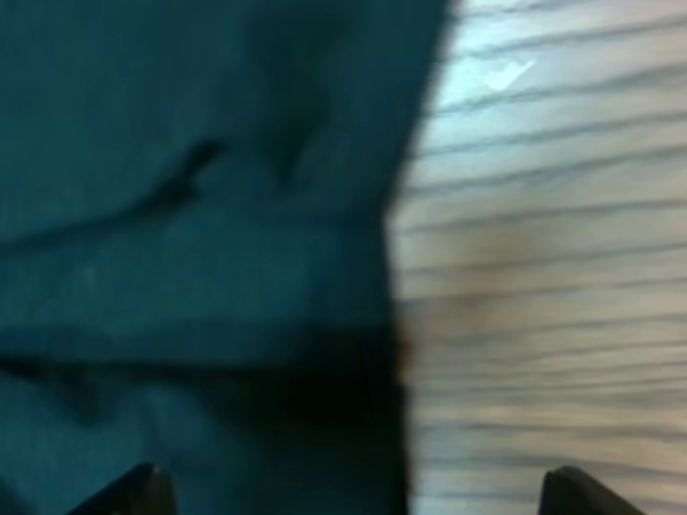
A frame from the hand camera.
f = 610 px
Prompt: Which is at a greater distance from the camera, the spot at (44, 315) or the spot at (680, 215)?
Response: the spot at (44, 315)

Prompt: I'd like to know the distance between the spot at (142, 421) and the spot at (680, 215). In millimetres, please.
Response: 146 millimetres

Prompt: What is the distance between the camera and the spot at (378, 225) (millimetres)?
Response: 152 millimetres

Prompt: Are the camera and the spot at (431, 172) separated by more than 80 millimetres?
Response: yes

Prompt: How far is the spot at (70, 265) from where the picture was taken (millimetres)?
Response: 165 millimetres

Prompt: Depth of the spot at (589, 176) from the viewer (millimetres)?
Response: 144 millimetres

